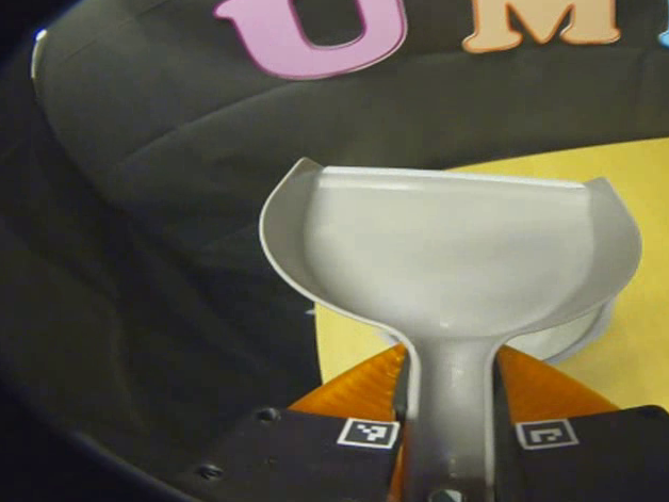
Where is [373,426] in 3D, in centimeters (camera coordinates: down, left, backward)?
(5.1, -0.6, -7.7)

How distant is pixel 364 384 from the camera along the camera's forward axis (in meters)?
0.108

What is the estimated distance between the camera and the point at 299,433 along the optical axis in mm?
76

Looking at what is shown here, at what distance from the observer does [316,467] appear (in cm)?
6.3

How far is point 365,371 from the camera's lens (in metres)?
0.116

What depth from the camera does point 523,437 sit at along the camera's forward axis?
0.198ft

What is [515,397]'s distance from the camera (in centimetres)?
8.5

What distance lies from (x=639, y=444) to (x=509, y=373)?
2.30 inches

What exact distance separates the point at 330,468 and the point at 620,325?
0.469 m

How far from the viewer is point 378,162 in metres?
0.605

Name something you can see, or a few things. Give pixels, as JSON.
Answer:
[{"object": "grey dustpan", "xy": [451, 252]}]

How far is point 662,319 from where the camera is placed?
293 millimetres

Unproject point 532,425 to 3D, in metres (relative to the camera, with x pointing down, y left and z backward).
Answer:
(0.052, -0.044, -0.064)

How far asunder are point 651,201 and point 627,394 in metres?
0.397
